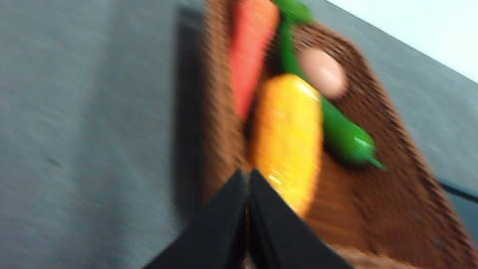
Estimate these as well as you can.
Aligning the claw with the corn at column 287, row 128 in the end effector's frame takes 0.025 meters to the right and 0.069 meters down.
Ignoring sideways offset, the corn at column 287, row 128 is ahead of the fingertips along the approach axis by 0.165 meters.
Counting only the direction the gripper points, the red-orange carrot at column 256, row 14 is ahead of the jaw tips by 0.280 meters.
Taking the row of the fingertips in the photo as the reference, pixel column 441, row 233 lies below it.
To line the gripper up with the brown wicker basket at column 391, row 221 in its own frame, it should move 0.107 meters to the right and 0.152 meters down.
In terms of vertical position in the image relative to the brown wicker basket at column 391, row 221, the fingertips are further up.
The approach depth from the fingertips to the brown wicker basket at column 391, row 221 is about 0.175 meters.
